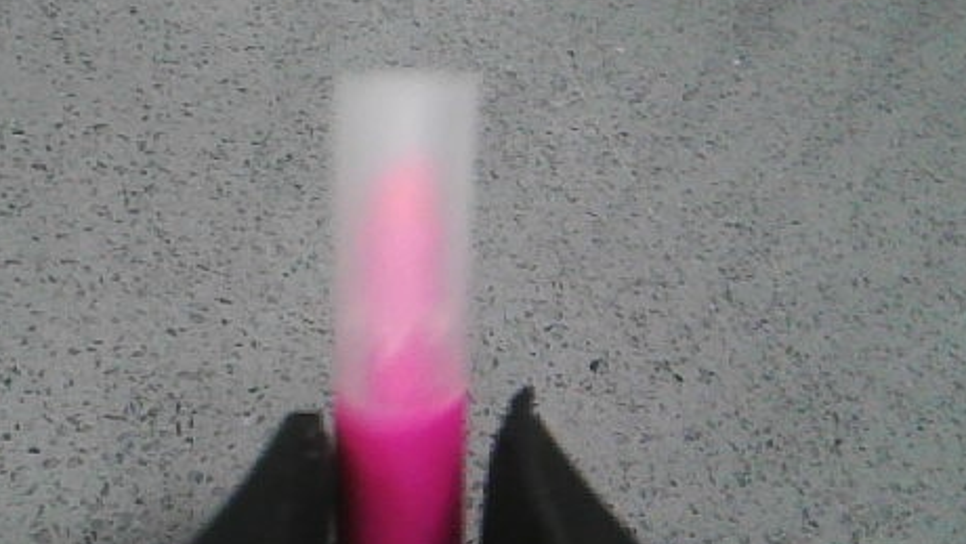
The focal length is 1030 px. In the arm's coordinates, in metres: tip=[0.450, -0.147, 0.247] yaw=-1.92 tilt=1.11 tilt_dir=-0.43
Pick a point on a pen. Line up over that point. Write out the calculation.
Pen: at (406, 427)
Going straight down, the gripper lands at: (413, 488)
Gap right in the image ≈ -0.005 m
Gap up in the image ≈ -0.002 m
Image right, in the arm's axes = (cos(yaw), sin(yaw)) = (cos(-1.92), sin(-1.92)) = (-0.342, -0.940)
Image up, in the arm's axes = (-sin(yaw), cos(yaw)) = (0.940, -0.342)
Move = gap right × image right + gap up × image up = -0.005 × (-0.342, -0.940) + (-0.002) × (0.940, -0.342) = (0.000, 0.005) m
Target = tip + move = (0.450, -0.147) + (0.000, 0.005) = (0.450, -0.142) m
Distance to move = √(0.000² + 0.005²) = 0.005 m
Lined up already (within 0.02 m)? 0.005 < 0.02, so yes
